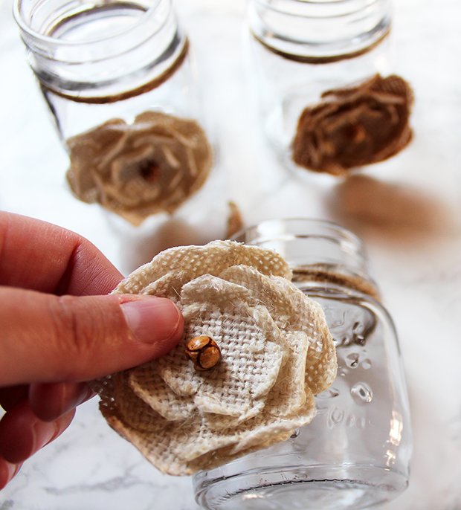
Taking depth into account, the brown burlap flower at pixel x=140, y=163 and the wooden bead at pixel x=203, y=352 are 137 millimetres apart.
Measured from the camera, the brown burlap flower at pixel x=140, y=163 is 337 millimetres away.
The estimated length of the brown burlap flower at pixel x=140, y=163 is 64 millimetres.
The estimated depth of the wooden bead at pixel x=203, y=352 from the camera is 222 millimetres.
